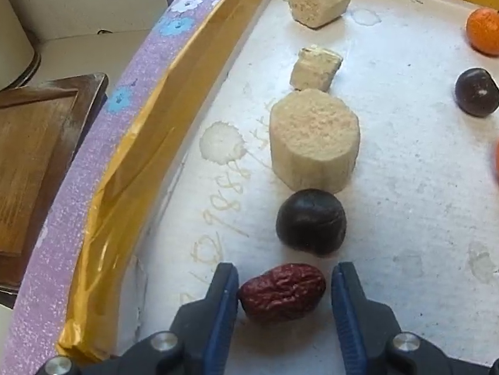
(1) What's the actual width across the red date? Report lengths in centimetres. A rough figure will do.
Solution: Close to 2 centimeters.
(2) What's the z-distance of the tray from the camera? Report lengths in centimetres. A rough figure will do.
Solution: It's roughly 14 centimeters from the lens.
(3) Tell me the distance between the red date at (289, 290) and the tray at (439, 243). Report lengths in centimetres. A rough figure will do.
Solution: approx 7 centimeters
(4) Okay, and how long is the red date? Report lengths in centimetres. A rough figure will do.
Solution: Around 3 centimeters, longest side.
